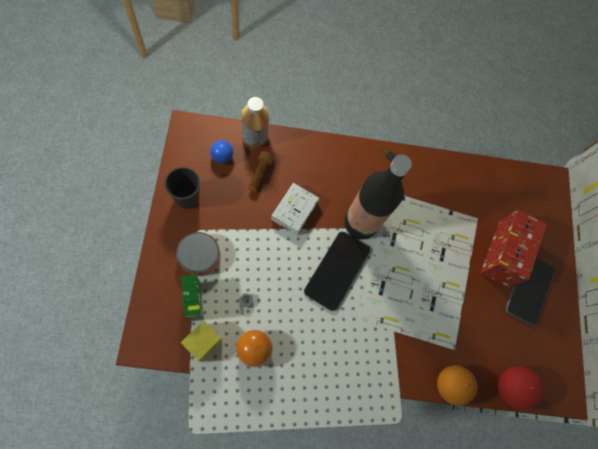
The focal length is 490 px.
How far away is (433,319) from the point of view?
1004 mm

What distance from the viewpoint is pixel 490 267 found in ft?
3.31

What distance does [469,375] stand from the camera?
915 millimetres

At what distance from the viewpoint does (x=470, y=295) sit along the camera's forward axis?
3.375 ft

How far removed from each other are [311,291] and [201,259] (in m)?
0.23

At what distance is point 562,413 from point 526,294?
24.2 cm

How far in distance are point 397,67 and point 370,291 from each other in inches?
53.10

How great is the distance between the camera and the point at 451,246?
105.9cm

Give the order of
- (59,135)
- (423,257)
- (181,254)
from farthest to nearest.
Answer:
1. (59,135)
2. (423,257)
3. (181,254)

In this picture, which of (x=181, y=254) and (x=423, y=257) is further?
(x=423, y=257)

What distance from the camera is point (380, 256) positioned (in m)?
1.04

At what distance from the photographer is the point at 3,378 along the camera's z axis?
1.54 m

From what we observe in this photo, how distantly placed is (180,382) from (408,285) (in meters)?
0.92

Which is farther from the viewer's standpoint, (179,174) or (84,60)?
(84,60)

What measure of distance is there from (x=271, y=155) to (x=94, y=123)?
43.03 inches

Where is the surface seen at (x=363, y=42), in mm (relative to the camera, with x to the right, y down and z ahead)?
(275, -780, 2084)

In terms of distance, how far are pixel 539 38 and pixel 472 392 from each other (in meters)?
1.88

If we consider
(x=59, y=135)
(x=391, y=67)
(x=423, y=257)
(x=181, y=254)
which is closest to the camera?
(x=181, y=254)

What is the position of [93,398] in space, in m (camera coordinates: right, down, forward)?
(-0.655, 0.553, 1.551)

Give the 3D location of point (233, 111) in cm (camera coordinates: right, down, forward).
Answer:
(-26.0, -44.5, 192.0)

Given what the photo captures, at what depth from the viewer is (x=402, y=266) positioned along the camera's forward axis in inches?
40.71

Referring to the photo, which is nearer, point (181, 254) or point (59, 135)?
point (181, 254)

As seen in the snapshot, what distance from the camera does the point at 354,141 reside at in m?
1.12
